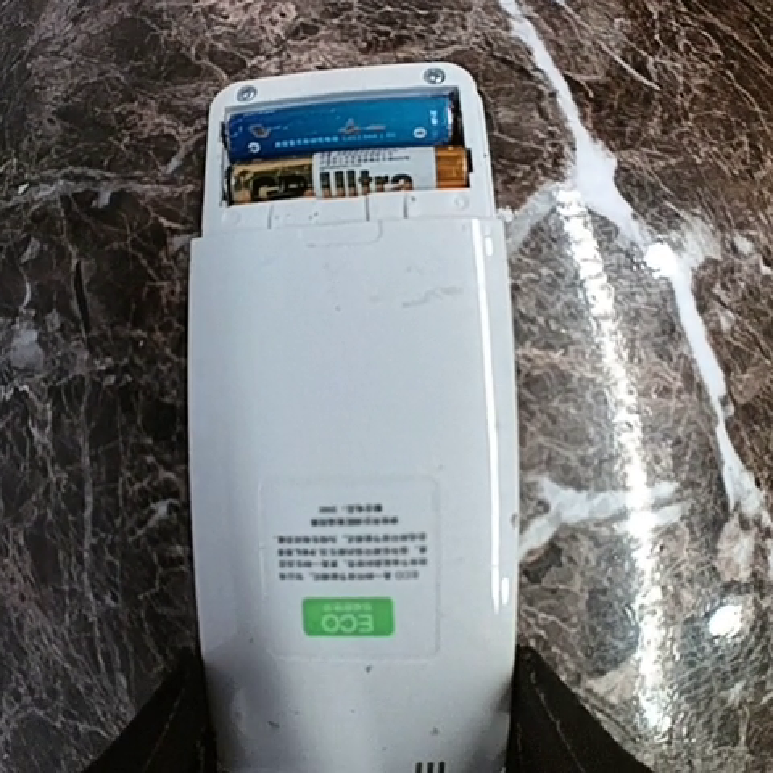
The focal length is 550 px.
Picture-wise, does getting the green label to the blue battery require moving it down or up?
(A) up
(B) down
A
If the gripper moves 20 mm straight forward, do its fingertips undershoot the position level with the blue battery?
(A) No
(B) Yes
B
